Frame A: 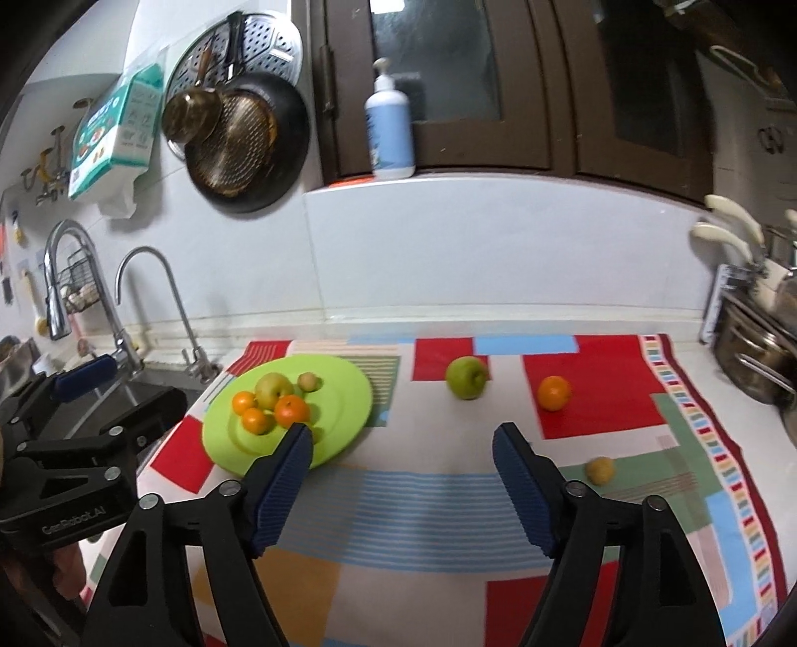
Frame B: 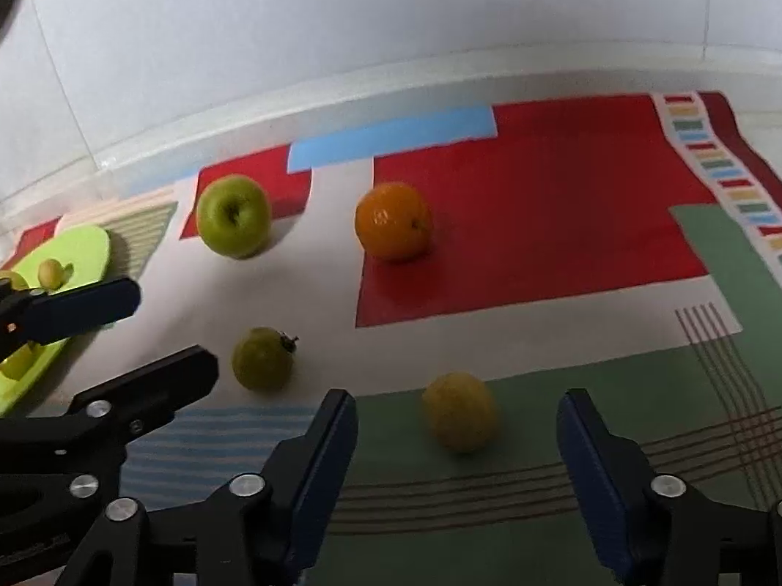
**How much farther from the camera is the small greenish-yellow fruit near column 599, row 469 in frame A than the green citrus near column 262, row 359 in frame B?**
4.7 cm

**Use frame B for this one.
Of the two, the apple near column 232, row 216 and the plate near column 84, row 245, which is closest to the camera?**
the apple

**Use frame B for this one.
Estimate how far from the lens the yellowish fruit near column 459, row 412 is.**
14.8 cm

